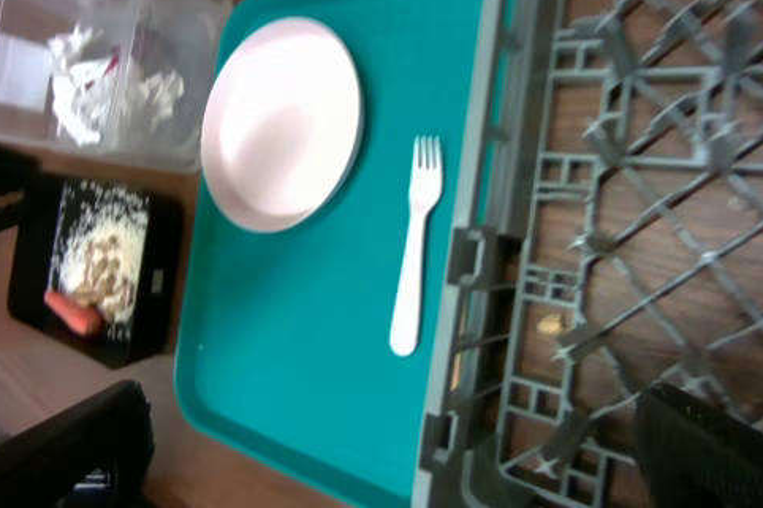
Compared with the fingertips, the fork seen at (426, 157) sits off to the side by 2.2 cm to the right.
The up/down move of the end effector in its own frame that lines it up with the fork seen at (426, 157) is 4.4 cm down.
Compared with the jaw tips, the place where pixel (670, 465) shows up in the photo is lower.
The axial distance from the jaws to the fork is 29.2 cm.
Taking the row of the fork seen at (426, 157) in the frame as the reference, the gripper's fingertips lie below it.
